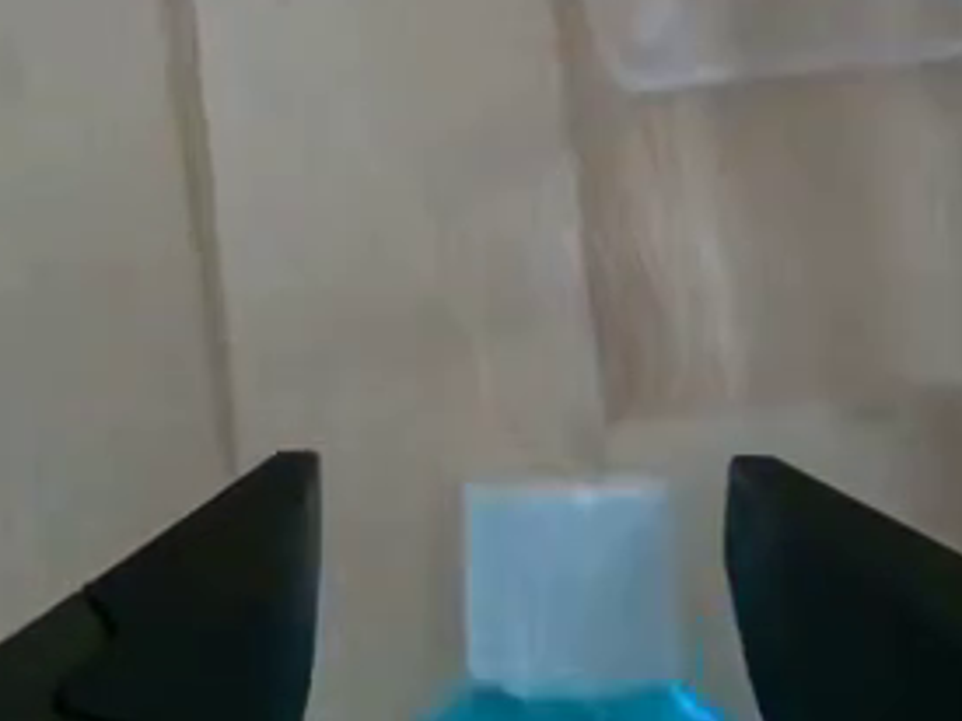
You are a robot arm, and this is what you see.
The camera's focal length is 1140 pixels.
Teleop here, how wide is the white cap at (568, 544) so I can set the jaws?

0.8 inches

